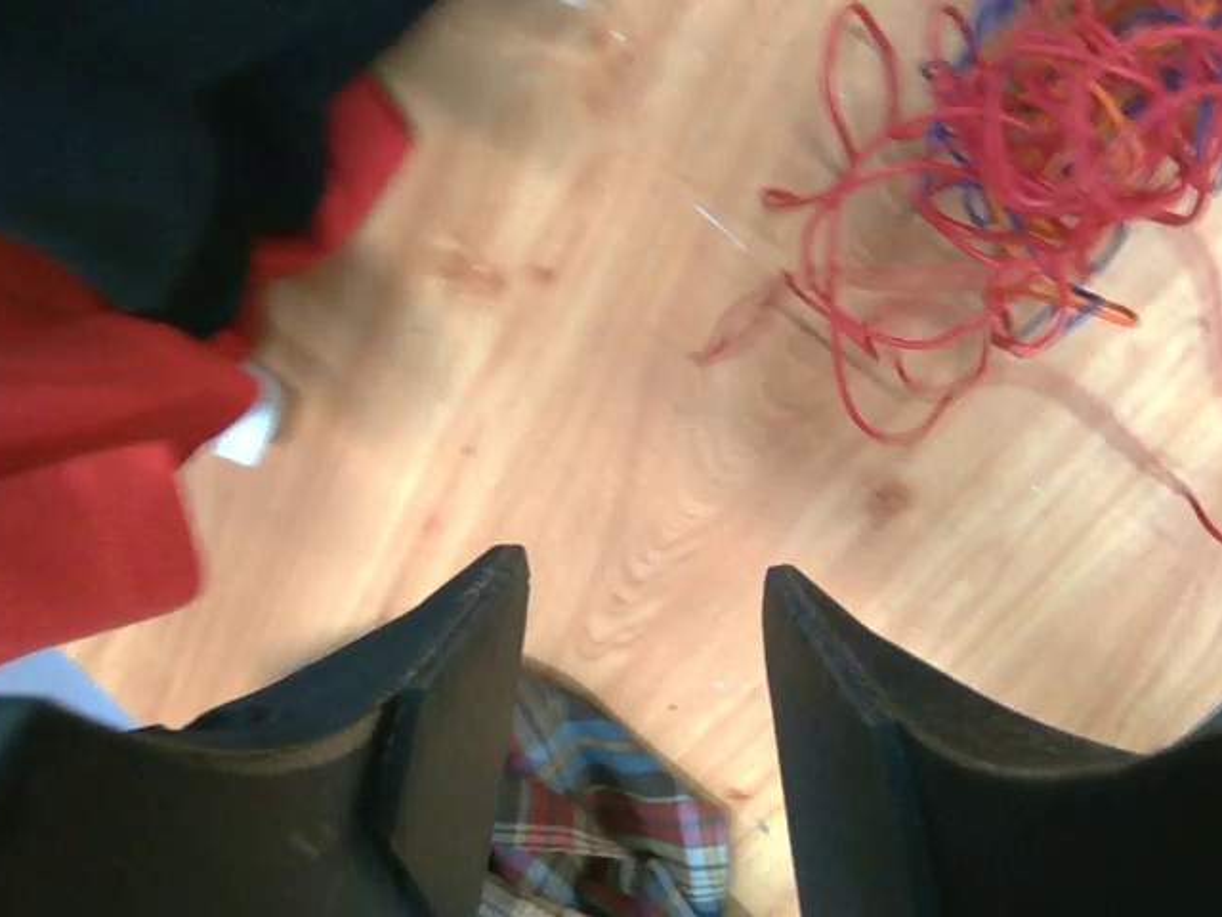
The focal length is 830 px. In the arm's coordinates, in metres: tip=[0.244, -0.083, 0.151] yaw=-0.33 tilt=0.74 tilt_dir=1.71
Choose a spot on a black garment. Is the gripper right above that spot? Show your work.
Black garment: pixel (105, 125)
Where the gripper would land: (807, 440)
Gap right in the picture ≈ -0.085 m
Gap up in the picture ≈ 0.075 m
Picture right, in the arm's axes = (cos(yaw), sin(yaw)) = (cos(-0.33), sin(-0.33)) = (0.946, -0.324)
Picture up, in the arm's axes = (-sin(yaw), cos(yaw)) = (0.324, 0.946)
Move = gap right × picture right + gap up × picture up = -0.085 × (0.946, -0.324) + 0.075 × (0.324, 0.946) = (-0.056, 0.098) m
New position = tip + move = (0.244, -0.083) + (-0.056, 0.098) = (0.188, 0.015) m
Distance to move = √((-0.056)² + 0.098²) = 0.113 m
Lined up (within 0.02 m)? 0.113 ≥ 0.02, so no
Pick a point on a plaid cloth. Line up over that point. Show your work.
Plaid cloth: pixel (606, 835)
Where the gripper would land: (807, 440)
Gap right in the picture ≈ -0.062 m
Gap up in the picture ≈ -0.153 m
Picture right, in the arm's axes = (cos(yaw), sin(yaw)) = (cos(-0.33), sin(-0.33)) = (0.946, -0.324)
Picture up, in the arm's axes = (-sin(yaw), cos(yaw)) = (0.324, 0.946)
Move = gap right × picture right + gap up × picture up = -0.062 × (0.946, -0.324) + (-0.153) × (0.324, 0.946) = (-0.108, -0.125) m
New position = tip + move = (0.244, -0.083) + (-0.108, -0.125) = (0.136, -0.208) m
Distance to move = √((-0.108)² + (-0.125)²) = 0.165 m
Already lined up (within 0.02 m)? 0.165 ≥ 0.02, so no
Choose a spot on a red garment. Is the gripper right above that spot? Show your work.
Red garment: pixel (21, 405)
Where the gripper would land: (807, 440)
Gap right in the picture ≈ -0.149 m
Gap up in the picture ≈ 0.021 m
Picture right, in the arm's axes = (cos(yaw), sin(yaw)) = (cos(-0.33), sin(-0.33)) = (0.946, -0.324)
Picture up, in the arm's axes = (-sin(yaw), cos(yaw)) = (0.324, 0.946)
Move = gap right × picture right + gap up × picture up = -0.149 × (0.946, -0.324) + 0.021 × (0.324, 0.946) = (-0.134, 0.068) m
New position = tip + move = (0.244, -0.083) + (-0.134, 0.068) = (0.110, -0.015) m
Distance to move = √((-0.134)² + 0.068²) = 0.150 m
Lined up (within 0.02 m)? 0.150 ≥ 0.02, so no
